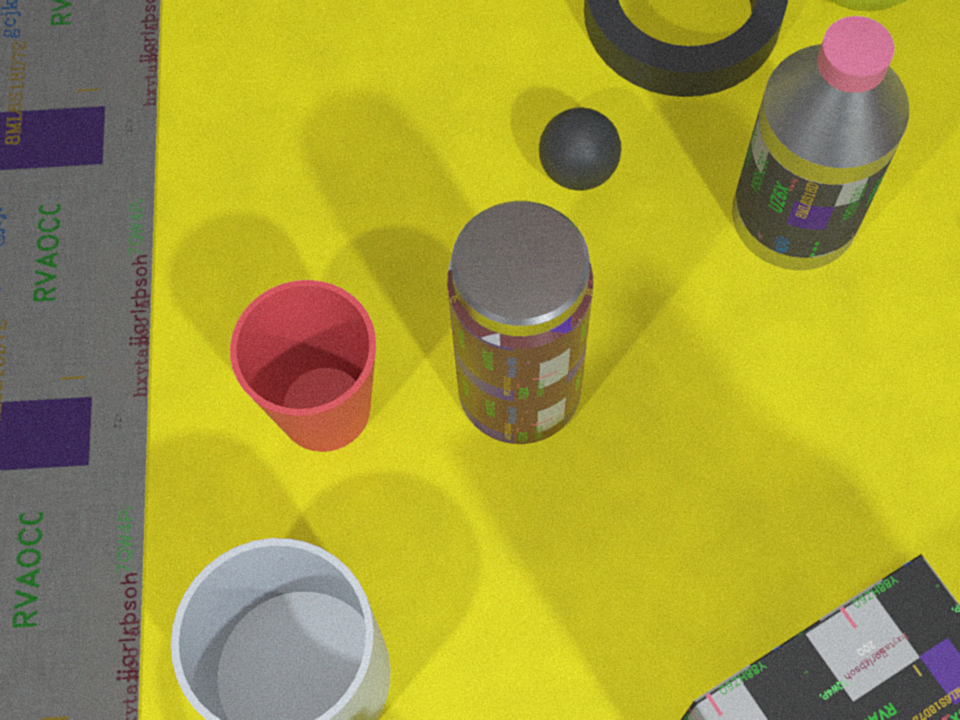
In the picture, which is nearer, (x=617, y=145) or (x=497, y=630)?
(x=497, y=630)

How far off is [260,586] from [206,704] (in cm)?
6.8

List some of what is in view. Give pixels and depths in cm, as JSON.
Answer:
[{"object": "jar", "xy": [520, 319], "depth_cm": 59.0}, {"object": "bottle", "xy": [821, 147], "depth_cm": 65.6}]

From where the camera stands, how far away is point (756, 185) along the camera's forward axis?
2.340ft

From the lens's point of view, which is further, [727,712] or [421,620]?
[421,620]

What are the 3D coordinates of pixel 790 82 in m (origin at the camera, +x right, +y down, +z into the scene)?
(0.138, -0.124, 0.660)

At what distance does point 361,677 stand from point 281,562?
73 mm

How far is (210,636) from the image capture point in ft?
2.168

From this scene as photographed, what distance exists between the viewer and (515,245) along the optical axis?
1.974 feet

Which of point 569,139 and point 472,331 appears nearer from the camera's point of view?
point 472,331

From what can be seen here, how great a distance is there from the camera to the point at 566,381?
0.664 meters

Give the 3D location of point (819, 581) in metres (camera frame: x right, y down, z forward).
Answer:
(0.160, 0.104, 0.699)

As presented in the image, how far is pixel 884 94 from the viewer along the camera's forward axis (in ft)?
2.123

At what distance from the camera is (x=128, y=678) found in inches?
50.87

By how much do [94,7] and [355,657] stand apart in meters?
1.064

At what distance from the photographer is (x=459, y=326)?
62.1 centimetres

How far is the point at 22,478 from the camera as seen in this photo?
1363 millimetres

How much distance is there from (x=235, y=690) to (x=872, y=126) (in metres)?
0.383
